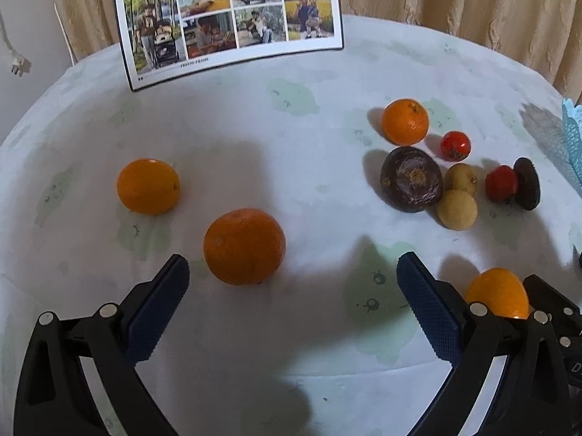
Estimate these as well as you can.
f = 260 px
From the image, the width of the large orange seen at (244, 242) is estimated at 1.5 inches.
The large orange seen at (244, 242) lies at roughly 4.2 inches from the camera.
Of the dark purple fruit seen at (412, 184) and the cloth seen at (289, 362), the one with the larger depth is the dark purple fruit.
